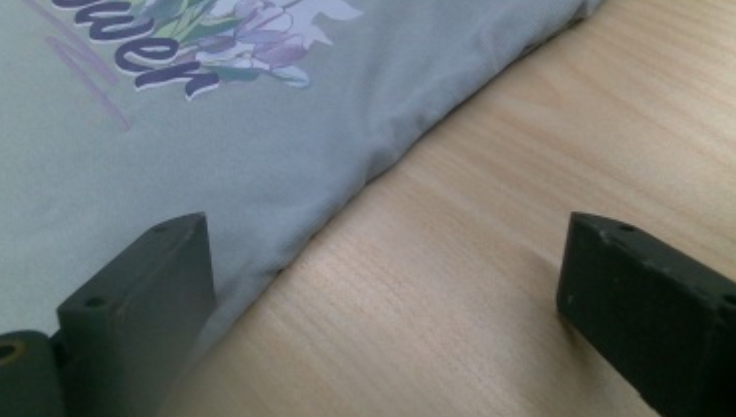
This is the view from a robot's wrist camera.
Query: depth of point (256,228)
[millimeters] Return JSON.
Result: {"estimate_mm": 109}
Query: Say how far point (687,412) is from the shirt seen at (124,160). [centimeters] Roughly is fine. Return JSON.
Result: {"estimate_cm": 13}
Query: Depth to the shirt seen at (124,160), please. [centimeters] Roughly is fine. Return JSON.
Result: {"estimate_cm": 12}
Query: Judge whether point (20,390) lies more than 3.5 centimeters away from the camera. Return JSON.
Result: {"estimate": true}
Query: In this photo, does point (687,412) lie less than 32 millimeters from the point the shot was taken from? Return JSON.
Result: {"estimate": false}
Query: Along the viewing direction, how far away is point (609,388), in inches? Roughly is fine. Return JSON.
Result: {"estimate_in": 4}
